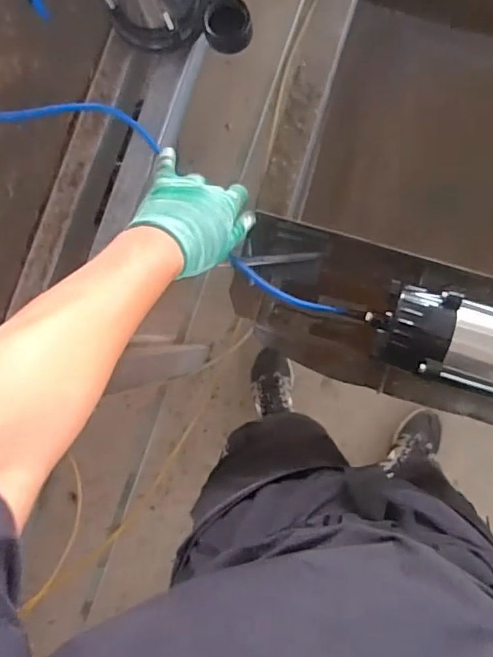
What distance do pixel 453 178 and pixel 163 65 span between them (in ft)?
1.510

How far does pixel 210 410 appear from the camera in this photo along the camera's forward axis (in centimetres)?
143.0

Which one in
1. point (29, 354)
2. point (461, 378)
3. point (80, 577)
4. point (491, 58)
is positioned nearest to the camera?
point (29, 354)

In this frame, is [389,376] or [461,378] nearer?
[461,378]

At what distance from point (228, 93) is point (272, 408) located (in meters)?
0.847

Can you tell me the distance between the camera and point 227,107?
140.3 cm

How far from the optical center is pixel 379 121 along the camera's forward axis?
0.804 meters

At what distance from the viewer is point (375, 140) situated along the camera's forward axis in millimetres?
813

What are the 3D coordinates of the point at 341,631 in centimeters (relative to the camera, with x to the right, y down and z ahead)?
(4.8, 15.1, 26.7)

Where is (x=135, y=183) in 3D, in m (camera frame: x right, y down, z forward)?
(-0.128, -0.172, 0.617)

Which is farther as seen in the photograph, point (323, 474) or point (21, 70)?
point (21, 70)

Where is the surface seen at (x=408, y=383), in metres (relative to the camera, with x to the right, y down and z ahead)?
(0.183, 0.061, 0.579)

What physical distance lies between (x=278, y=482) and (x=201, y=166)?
43.34 inches

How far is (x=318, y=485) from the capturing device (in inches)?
19.37

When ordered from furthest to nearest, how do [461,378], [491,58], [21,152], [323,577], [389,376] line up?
[491,58] > [21,152] > [389,376] > [461,378] > [323,577]

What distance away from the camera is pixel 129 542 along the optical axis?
1334 mm

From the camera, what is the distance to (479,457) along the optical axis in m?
1.273

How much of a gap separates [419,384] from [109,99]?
0.496m

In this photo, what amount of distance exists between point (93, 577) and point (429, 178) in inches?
45.19

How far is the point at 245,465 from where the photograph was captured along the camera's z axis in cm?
67.8

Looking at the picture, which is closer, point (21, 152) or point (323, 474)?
point (323, 474)

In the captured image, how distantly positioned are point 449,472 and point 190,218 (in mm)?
1092

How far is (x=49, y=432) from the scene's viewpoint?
35.3 cm
